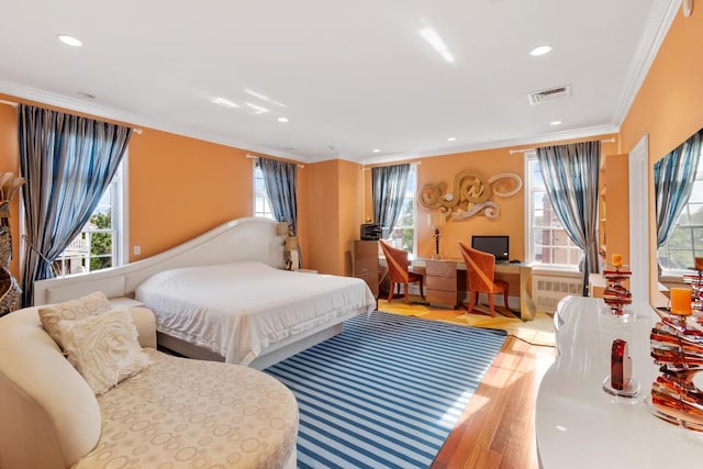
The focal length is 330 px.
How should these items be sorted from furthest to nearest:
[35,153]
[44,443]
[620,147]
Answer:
1. [620,147]
2. [35,153]
3. [44,443]

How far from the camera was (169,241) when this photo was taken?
4016mm

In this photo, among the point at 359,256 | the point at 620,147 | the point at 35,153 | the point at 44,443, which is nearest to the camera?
the point at 44,443

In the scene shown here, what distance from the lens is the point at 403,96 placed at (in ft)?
10.4

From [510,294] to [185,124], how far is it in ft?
16.7

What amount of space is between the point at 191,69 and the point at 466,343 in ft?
12.1

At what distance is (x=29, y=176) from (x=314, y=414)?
320 cm

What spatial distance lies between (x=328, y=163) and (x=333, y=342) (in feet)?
10.6

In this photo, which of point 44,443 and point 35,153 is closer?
point 44,443

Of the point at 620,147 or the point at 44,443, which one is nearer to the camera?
the point at 44,443

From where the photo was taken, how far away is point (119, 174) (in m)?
3.61

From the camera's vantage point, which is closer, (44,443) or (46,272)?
(44,443)

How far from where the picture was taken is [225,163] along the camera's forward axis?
15.3ft

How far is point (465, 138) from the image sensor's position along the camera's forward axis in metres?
4.78

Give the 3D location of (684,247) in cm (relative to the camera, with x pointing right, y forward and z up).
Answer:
(161, 159, -6)

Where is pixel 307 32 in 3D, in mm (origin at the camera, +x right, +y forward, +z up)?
(-290, 2148, 1316)

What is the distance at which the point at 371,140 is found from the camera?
15.8ft

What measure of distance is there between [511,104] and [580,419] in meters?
3.29

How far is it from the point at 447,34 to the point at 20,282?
13.3 ft

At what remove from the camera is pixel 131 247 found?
12.0 feet

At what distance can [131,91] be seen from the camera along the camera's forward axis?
9.92ft

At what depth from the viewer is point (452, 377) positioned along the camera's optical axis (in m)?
2.81

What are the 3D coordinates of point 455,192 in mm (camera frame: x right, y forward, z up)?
(1674, 5320, 673)
